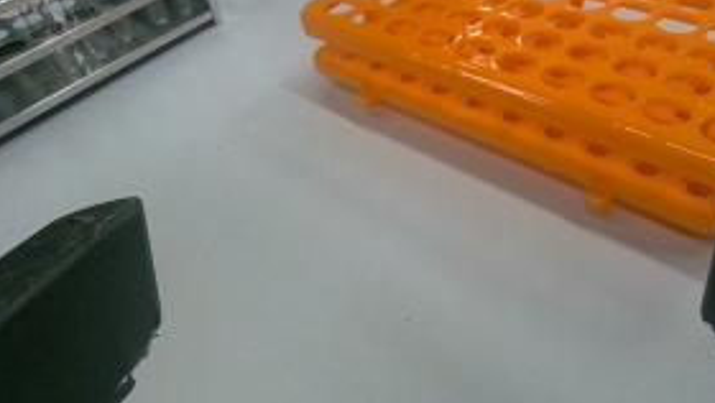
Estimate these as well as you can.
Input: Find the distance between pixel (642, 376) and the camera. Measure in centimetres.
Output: 18.8
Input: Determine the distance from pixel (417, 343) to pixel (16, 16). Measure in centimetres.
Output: 31.0
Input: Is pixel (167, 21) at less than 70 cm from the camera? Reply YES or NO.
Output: YES
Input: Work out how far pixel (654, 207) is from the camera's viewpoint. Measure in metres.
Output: 0.221
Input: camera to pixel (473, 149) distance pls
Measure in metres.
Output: 0.285
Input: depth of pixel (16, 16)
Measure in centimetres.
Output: 34.5
